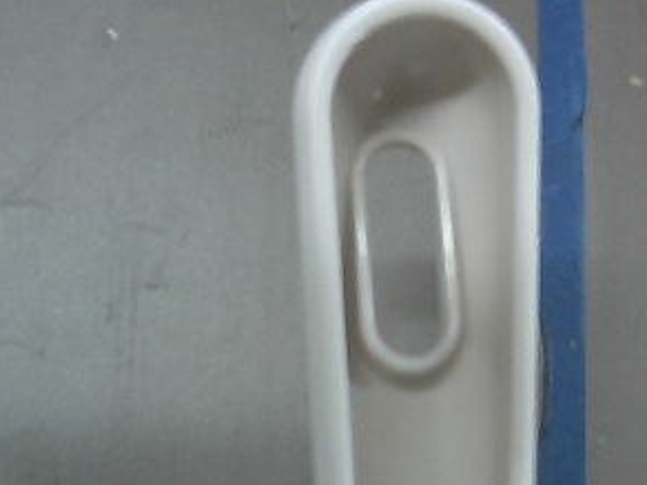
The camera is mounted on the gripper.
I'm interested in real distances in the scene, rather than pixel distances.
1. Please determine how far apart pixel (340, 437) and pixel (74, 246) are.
about 4.1 in
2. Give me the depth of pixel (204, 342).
about 8.5 in
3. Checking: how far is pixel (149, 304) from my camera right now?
about 8.5 in
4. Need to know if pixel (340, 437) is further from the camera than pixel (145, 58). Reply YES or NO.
NO
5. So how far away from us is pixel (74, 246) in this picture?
about 8.6 in
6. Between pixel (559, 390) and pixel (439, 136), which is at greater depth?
pixel (559, 390)
